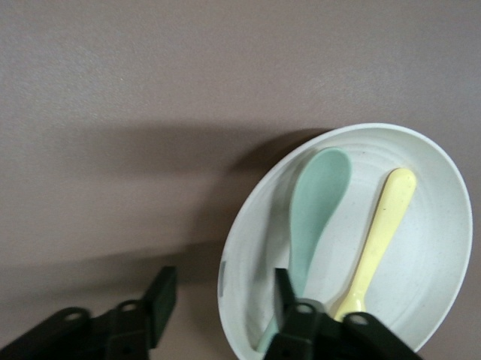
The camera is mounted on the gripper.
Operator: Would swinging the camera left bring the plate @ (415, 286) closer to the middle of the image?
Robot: No
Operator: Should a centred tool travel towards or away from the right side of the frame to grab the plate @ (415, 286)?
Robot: Towards
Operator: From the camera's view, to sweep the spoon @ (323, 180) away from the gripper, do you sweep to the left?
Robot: No
